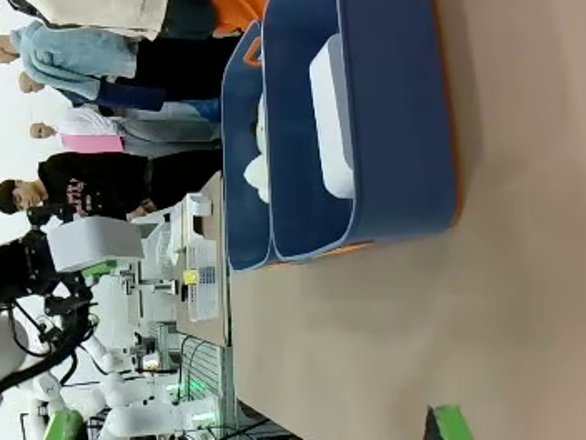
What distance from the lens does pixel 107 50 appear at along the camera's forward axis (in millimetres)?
2357

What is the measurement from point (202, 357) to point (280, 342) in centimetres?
152.0

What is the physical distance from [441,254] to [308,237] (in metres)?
0.160

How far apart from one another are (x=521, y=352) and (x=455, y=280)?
3.72 inches

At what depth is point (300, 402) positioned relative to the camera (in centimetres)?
80.0

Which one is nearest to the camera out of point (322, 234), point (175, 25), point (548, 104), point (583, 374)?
point (583, 374)

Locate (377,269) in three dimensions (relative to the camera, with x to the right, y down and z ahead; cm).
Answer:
(8.4, 4.8, 59.2)

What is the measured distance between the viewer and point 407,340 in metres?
0.531

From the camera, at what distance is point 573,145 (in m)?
0.340

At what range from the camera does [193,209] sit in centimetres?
224.5

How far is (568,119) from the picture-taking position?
0.342 metres

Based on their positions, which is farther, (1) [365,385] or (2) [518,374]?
(1) [365,385]

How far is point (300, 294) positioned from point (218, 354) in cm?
128.4

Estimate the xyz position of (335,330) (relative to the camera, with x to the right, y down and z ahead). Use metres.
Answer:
(0.050, 0.128, 0.691)

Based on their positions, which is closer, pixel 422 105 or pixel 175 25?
pixel 422 105

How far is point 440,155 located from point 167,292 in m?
2.962

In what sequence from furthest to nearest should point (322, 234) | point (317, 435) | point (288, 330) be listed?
1. point (288, 330)
2. point (317, 435)
3. point (322, 234)

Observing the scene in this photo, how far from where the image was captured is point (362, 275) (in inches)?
24.81

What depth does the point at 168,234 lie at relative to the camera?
291.0 cm

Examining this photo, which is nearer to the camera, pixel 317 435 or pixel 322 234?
pixel 322 234

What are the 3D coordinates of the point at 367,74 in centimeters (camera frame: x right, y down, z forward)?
(5.5, -10.6, 43.1)

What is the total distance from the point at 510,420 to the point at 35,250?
0.543 m

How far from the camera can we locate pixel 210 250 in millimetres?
2083
